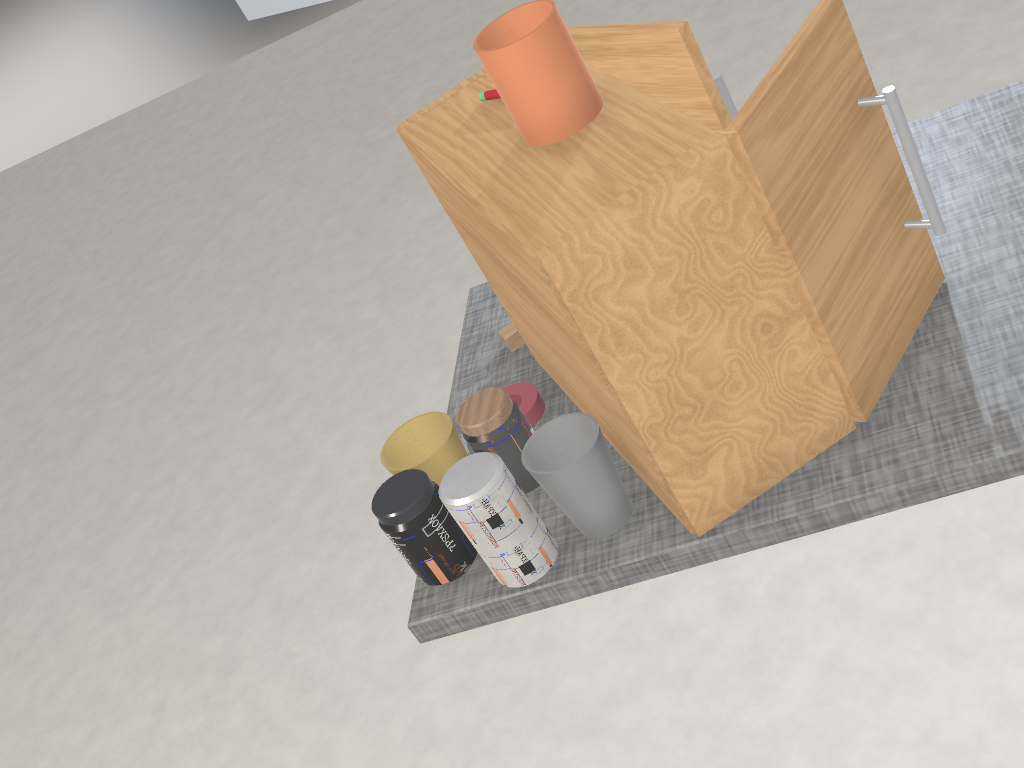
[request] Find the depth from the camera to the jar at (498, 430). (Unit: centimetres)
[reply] About 132 cm.
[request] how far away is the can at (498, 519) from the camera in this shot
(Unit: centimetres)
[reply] It's roughly 121 cm from the lens.
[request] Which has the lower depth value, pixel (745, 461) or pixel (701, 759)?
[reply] Looks like pixel (745, 461).
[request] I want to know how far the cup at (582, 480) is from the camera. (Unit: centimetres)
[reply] I'd say 121 cm.
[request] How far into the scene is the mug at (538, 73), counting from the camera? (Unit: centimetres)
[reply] Estimated at 114 cm.
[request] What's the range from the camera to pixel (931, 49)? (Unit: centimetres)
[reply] It's about 332 cm away.
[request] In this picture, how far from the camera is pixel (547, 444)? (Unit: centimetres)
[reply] Close to 126 cm.
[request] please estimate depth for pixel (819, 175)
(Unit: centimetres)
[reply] I'd say 113 cm.
